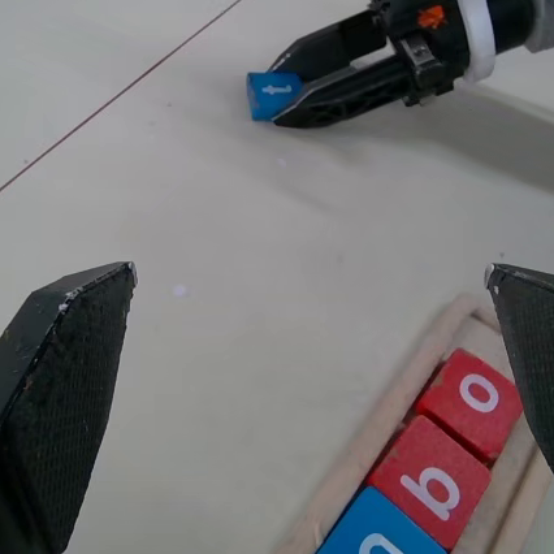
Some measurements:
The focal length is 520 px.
is the blue block @ (272, 91) less than 1 centimetre across
Answer: No.
Tell me whether the red block @ (428, 475) has to head closer to the camera or farther from the camera to reach the blue block @ (272, 91).
Answer: farther
Using the red block @ (428, 475) as the anchor, say whether the blue block @ (272, 91) is right or left of it in the image.
Answer: left
Where is the blue block @ (272, 91) vertically in the frame compared to the red block @ (428, 475), up or down?
Answer: up
